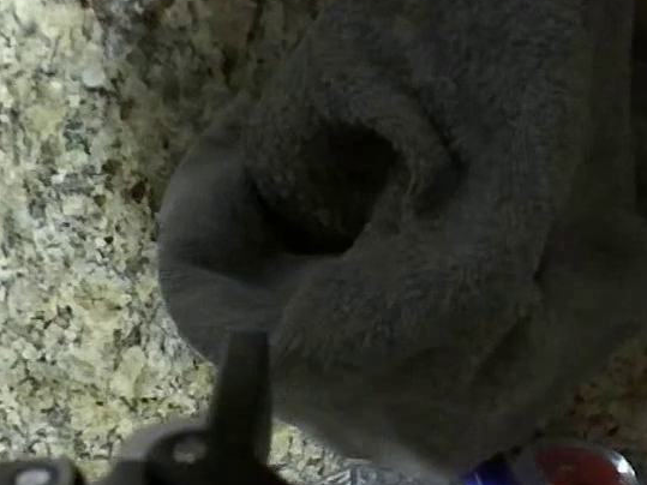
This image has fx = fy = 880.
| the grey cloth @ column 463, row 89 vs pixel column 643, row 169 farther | Pixel column 643, row 169 |
